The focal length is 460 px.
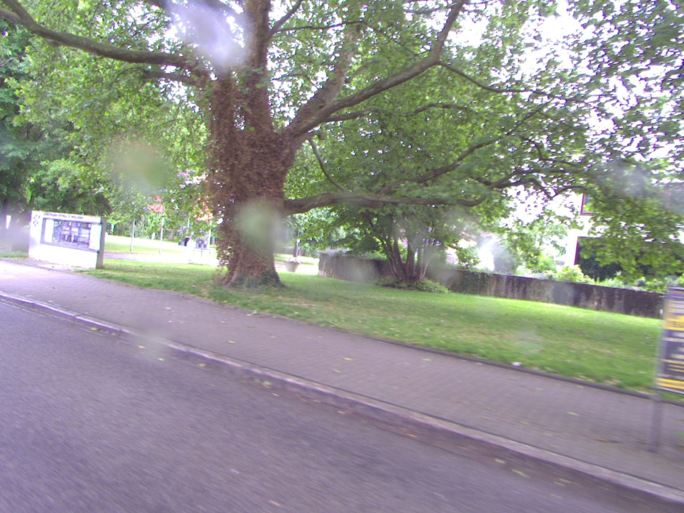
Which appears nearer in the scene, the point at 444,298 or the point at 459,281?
the point at 444,298

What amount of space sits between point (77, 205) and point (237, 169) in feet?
80.4

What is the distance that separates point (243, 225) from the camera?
12.8 meters

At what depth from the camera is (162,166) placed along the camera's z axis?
22065mm

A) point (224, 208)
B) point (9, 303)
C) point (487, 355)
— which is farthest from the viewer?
point (224, 208)

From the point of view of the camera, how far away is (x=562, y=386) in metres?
6.24

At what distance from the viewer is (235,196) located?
1270 cm

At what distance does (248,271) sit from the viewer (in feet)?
43.4

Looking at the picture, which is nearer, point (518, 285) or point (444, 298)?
point (444, 298)

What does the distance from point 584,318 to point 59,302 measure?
640 inches

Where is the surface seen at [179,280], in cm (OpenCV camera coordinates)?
(-513, 73, 1489)

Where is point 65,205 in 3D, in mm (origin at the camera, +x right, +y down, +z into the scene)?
(-17499, -3102, 30590)

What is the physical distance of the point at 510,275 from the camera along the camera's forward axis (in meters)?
24.9

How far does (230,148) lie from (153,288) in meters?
4.27

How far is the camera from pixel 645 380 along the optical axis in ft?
20.8

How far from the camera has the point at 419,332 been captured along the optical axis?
28.9 ft

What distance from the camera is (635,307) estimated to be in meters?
21.8

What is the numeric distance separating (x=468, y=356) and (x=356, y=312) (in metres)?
4.29

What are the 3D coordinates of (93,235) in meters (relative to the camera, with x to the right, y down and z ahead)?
(-8.57, -0.68, 16.58)

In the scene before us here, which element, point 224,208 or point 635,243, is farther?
point 635,243

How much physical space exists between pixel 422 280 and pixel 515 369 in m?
19.0

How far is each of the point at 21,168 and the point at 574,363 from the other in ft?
112

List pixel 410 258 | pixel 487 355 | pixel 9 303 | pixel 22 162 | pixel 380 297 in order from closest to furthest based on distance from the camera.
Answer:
pixel 487 355
pixel 9 303
pixel 380 297
pixel 410 258
pixel 22 162
